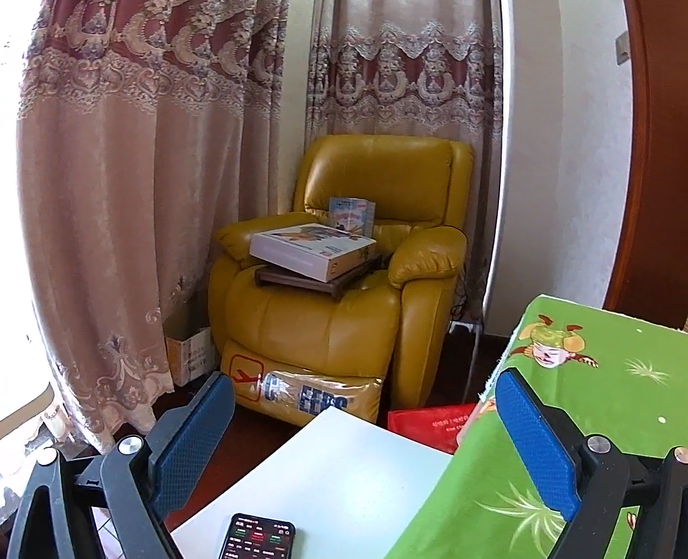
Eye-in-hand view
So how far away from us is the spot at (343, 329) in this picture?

97.5 cm

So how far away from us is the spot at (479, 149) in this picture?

151.7 cm

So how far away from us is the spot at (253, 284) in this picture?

110.0 cm

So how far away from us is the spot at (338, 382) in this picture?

98.3 cm

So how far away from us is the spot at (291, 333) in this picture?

102.1 cm

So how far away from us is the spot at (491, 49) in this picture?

130.7 cm

